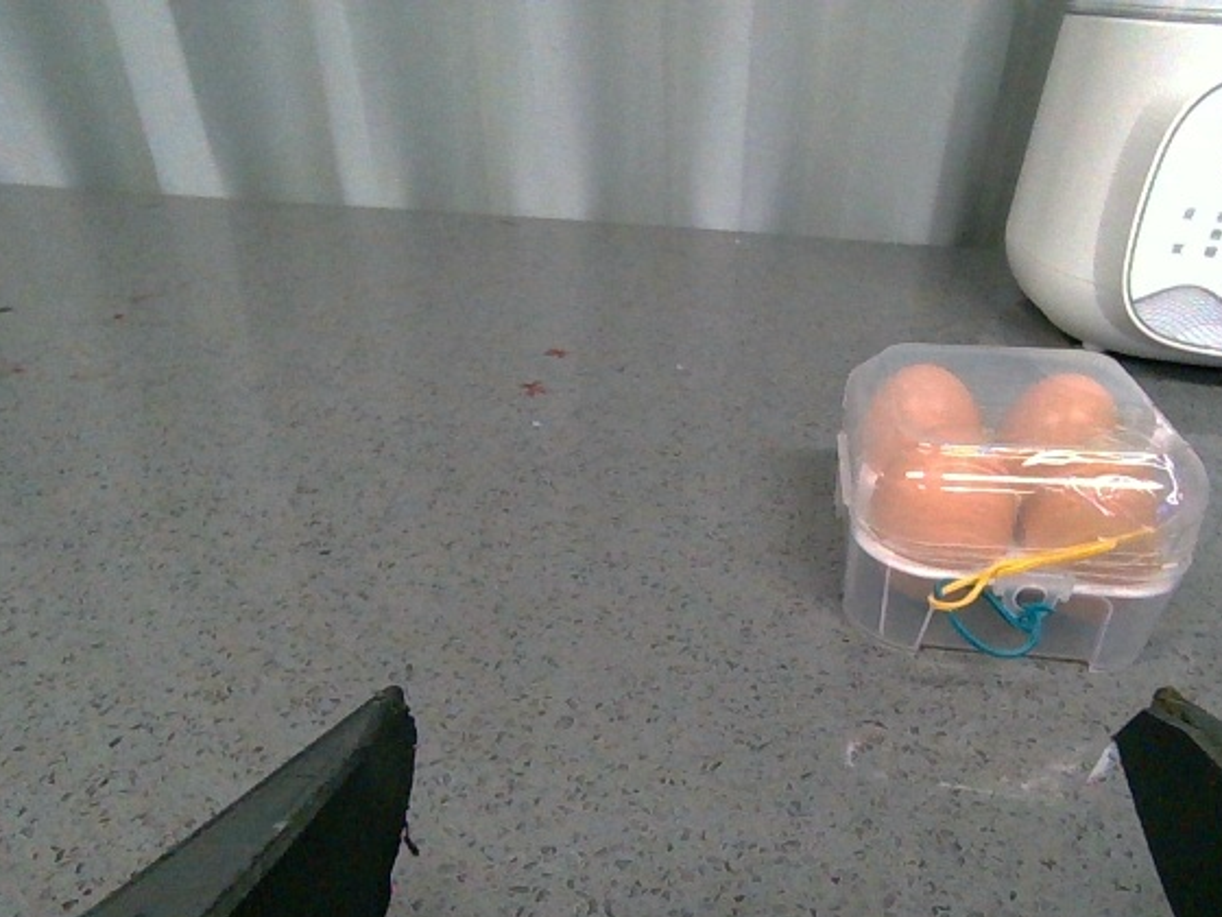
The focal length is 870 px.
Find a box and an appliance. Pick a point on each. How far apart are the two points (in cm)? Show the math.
Box: at (1024, 501), depth ≈ 24.9 cm
Appliance: at (1199, 219), depth ≈ 41.6 cm
Difference across the image ≈ 20.7 cm
Depth difference = 41.6 - 24.9 = 16.7 cm
Total distance = √(difference across the image² + depth difference²) = √(20.7² + 16.7²) = 26.6 cm
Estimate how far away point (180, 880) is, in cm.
6.8
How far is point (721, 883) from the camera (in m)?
0.195
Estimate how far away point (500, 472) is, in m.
0.347
